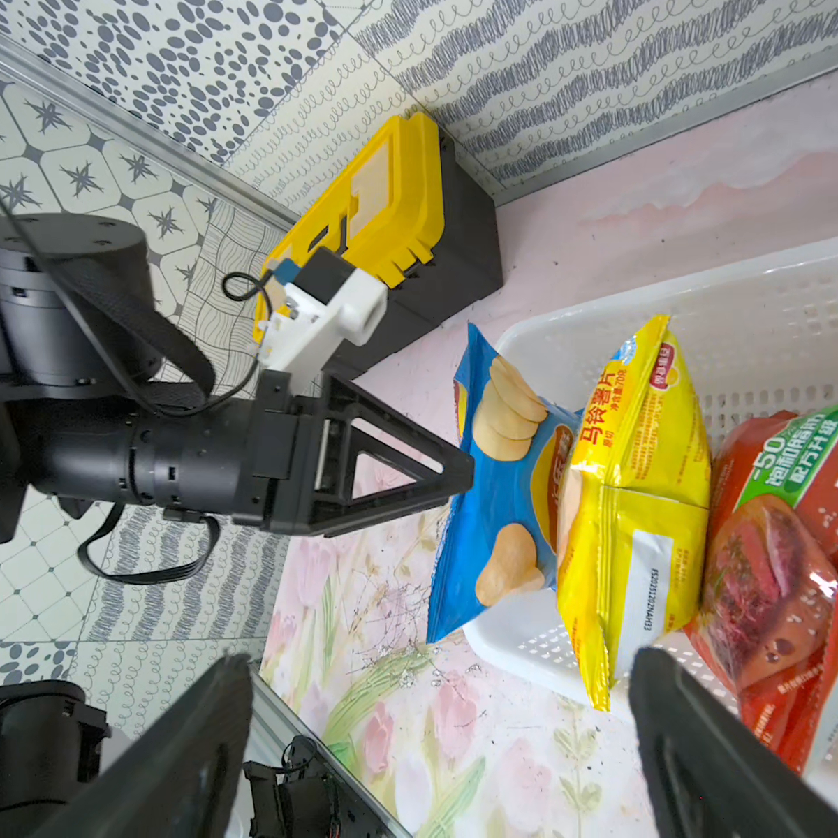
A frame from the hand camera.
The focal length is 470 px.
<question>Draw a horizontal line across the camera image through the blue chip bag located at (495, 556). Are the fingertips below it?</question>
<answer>Yes.</answer>
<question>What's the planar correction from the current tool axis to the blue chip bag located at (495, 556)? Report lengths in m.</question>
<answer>Move 0.03 m right and 0.10 m down.</answer>
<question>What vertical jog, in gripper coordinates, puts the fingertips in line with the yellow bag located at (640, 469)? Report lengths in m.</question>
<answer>The gripper should go 0.04 m down.</answer>
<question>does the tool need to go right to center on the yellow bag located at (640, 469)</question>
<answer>Yes.</answer>
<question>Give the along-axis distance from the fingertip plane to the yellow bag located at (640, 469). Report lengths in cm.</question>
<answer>Around 14 cm forward.</answer>
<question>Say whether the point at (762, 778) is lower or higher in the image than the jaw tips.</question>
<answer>The point at (762, 778) is lower in the image.</answer>
